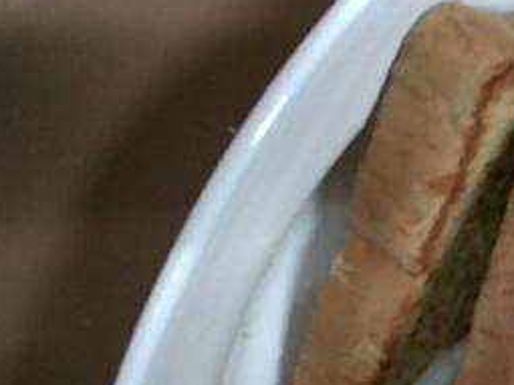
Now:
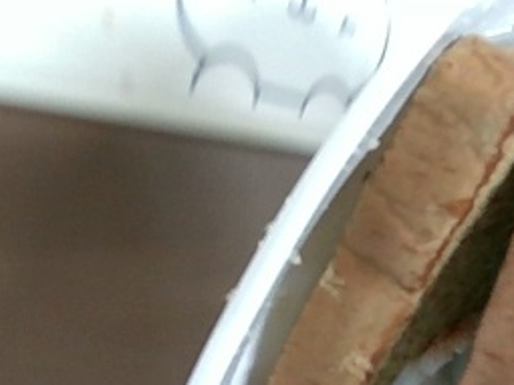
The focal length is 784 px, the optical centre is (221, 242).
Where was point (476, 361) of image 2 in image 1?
moved
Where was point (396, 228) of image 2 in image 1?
moved
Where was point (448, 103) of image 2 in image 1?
moved
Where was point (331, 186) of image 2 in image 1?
moved
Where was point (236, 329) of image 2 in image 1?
moved
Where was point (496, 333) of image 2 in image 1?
moved
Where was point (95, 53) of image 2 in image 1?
out of view
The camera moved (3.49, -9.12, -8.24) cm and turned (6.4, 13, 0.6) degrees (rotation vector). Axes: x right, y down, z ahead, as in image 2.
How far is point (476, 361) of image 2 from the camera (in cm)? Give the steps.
Same point in image 1: it moved, so can't triangulate
Depth by eye ≈ 13.4 cm
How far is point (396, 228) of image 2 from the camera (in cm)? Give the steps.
Same point in image 1: it moved, so can't triangulate
Depth by eye ≈ 13.0 cm
